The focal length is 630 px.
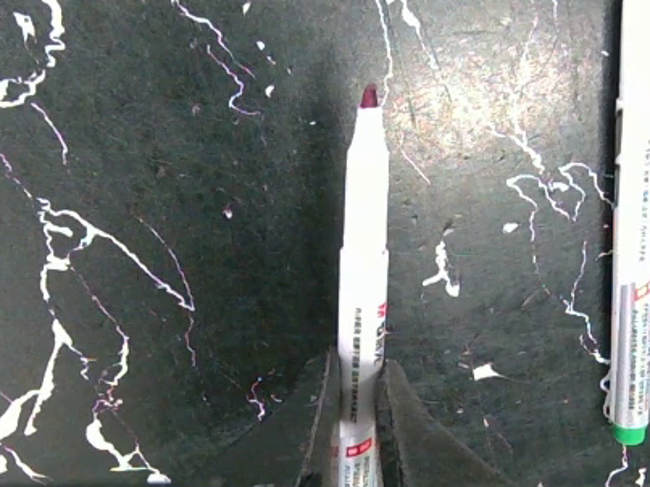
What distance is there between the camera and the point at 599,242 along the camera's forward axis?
0.157 meters

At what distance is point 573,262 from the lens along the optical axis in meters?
0.159

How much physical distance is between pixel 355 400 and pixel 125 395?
6.5 cm

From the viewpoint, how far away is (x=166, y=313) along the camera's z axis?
0.157 metres

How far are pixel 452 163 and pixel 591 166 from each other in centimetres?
3.4

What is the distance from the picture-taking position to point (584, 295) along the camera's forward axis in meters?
0.163

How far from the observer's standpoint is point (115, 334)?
15.8cm

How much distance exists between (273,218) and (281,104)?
26mm

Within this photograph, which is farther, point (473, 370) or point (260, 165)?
point (473, 370)

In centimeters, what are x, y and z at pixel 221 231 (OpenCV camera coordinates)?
(-2.4, -0.3, 14.9)

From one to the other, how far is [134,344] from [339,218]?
6.0 cm

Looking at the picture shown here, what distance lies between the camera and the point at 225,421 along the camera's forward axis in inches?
6.73

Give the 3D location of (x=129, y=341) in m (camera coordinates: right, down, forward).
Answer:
(-0.048, 0.024, 0.159)

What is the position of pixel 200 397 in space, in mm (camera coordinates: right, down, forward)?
(-33, 41, 167)

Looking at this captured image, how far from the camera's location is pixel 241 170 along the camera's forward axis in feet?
0.472

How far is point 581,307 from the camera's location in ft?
0.541

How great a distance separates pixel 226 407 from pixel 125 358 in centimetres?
2.9

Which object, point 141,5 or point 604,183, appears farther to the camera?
point 604,183

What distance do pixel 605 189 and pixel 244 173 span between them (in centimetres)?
8.7

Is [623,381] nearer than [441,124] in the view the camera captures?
No

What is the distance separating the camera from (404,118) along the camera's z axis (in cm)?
14.2
